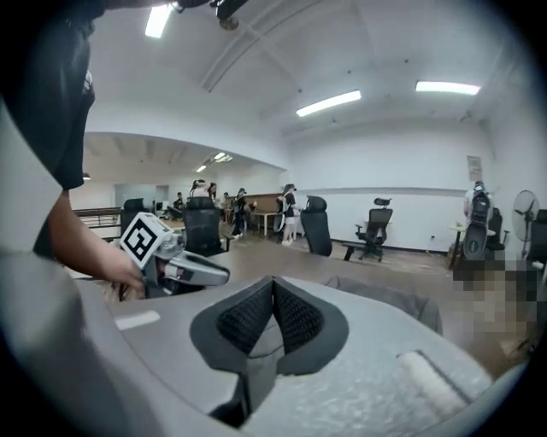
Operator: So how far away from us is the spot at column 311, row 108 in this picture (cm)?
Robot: 187.4 cm
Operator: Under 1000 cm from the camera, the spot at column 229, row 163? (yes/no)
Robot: Yes
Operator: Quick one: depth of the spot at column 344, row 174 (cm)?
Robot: 293.1 cm
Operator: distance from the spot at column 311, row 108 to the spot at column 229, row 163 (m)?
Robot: 4.183 m
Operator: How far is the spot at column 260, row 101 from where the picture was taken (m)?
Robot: 2.328 m
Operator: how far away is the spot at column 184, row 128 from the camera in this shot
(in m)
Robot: 1.688 m
